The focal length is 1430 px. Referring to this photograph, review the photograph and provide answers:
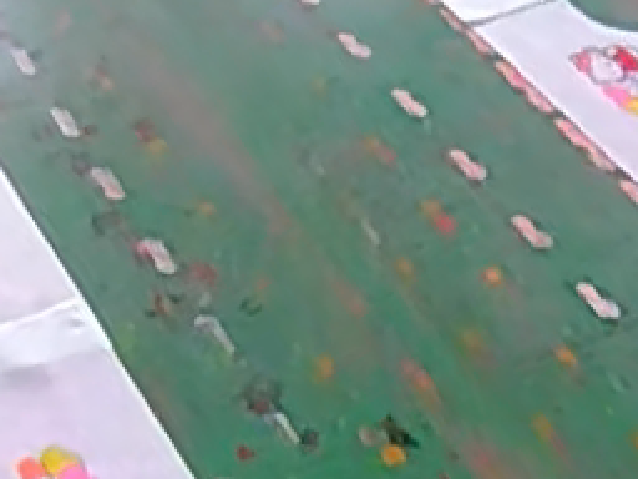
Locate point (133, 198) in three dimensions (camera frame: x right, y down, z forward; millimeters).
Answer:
(-128, -28, 979)

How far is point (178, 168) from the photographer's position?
1002 mm

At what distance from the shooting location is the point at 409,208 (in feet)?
3.342

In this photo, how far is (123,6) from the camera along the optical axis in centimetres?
112.7

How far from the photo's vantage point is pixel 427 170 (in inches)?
41.65

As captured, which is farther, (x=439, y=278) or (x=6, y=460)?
(x=439, y=278)

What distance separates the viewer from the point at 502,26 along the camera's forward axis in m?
1.205

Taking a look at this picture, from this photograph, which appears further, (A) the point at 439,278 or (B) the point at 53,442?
(A) the point at 439,278

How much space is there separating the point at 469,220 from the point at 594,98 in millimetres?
205

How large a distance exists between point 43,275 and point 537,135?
16.13 inches

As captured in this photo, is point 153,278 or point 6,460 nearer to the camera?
point 6,460

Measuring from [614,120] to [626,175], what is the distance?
7.0 cm

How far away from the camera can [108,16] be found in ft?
3.673

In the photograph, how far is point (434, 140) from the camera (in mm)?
1091

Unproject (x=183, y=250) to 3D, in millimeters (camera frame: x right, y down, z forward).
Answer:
(-90, 7, 947)

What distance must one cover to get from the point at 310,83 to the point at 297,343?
11.36 inches

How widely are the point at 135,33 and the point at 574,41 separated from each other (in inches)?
14.45

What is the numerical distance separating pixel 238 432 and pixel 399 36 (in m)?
0.452

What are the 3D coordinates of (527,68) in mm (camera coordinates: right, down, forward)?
(166, -137, 1167)

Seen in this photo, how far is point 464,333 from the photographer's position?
92.8 centimetres

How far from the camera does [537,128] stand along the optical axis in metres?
1.120
